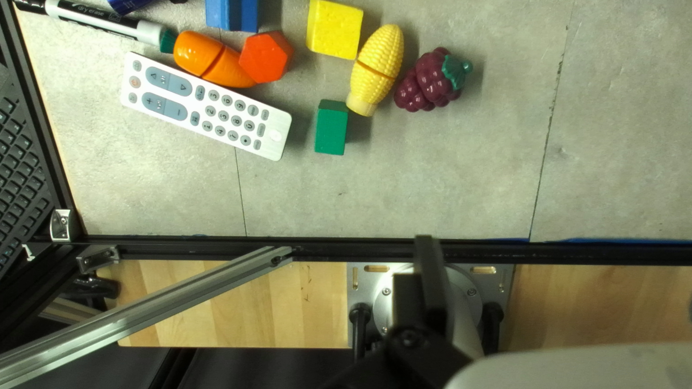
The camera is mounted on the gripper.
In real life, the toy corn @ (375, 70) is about 0.08 meters long.
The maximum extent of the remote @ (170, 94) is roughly 0.15 meters.
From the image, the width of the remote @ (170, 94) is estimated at 0.05 meters.
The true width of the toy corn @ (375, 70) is 0.04 meters.
